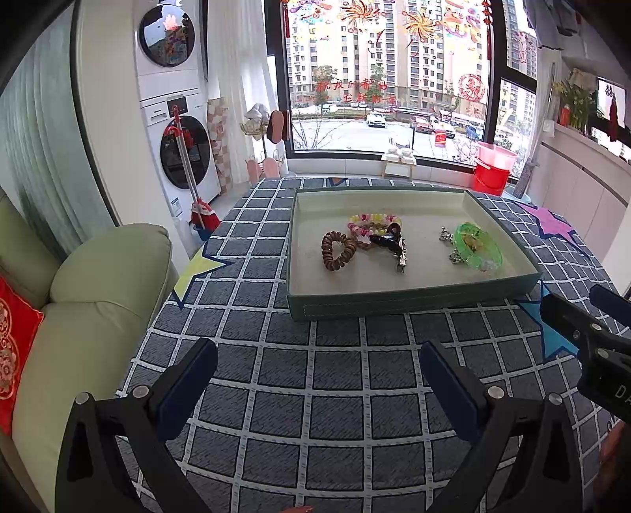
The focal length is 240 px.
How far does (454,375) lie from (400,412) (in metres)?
0.10

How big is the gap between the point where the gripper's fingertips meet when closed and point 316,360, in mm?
69

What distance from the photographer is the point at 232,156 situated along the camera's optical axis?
5.614 ft

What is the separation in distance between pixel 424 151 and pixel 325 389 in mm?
2151

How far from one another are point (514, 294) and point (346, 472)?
25.2 centimetres

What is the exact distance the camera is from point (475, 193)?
416 mm

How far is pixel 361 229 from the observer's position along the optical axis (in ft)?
0.95

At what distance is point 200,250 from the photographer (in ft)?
0.99

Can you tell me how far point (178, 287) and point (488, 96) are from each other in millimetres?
2374

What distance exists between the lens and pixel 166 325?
0.21 metres

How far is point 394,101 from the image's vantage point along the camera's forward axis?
1546 millimetres

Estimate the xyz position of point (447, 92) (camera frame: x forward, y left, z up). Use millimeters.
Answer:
(1370, -1042, 1431)

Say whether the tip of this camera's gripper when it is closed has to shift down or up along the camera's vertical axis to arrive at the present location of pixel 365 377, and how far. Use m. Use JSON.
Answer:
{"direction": "down", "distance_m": 0.048}

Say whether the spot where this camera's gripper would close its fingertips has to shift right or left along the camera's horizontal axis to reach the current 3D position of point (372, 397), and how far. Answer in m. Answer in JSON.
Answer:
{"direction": "right", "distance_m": 0.041}

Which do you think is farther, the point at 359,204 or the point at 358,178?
the point at 358,178

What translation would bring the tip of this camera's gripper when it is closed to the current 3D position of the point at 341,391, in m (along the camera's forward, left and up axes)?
(0.036, -0.018, -0.056)

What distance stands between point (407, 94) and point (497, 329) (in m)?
2.02

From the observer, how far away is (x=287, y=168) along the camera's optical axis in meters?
1.93

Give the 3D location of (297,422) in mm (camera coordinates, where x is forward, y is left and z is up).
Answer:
(149, 14, -109)

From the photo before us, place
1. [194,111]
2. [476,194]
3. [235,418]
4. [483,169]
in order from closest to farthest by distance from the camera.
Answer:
[235,418], [476,194], [194,111], [483,169]

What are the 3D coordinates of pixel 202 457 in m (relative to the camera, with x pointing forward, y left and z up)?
(0.123, 0.085, -0.137)

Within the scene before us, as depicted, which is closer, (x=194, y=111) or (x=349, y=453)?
(x=349, y=453)

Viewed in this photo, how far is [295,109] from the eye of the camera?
1.73m

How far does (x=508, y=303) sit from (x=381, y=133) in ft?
6.49

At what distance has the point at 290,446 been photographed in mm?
135

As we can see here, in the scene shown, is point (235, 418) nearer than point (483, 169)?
Yes

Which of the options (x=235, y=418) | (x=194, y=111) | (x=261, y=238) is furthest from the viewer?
(x=194, y=111)
